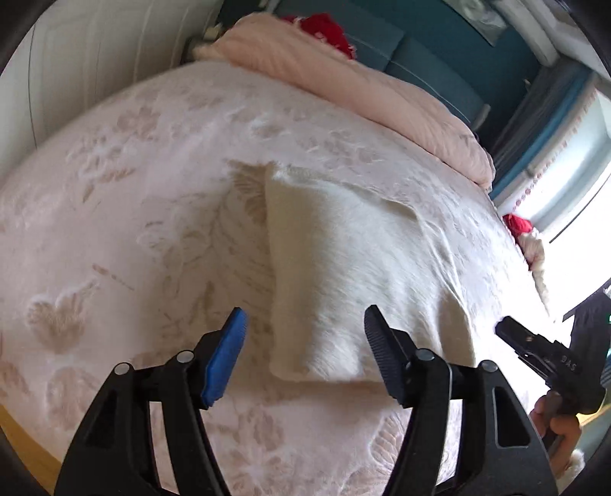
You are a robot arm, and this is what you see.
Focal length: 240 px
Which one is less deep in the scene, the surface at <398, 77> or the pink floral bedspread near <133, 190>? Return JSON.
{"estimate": "pink floral bedspread near <133, 190>"}
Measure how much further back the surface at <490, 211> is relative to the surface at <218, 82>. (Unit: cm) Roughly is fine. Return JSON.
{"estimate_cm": 54}
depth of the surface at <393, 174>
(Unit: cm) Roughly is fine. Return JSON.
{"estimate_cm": 55}
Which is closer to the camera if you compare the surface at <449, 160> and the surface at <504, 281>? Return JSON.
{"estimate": "surface at <504, 281>"}
